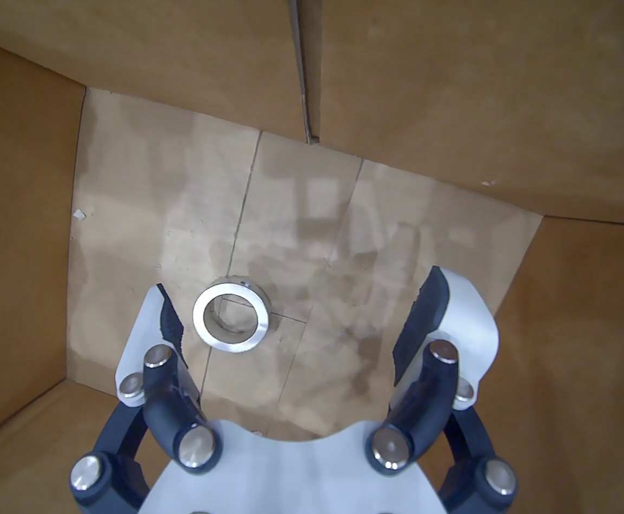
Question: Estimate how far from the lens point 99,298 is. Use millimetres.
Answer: 190 millimetres

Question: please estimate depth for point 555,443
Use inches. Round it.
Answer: 5 inches

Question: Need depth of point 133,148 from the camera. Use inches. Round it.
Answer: 7 inches

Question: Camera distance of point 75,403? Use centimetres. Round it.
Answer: 18 centimetres

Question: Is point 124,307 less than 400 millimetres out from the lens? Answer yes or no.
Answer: yes

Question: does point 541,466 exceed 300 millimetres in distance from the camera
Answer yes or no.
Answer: no

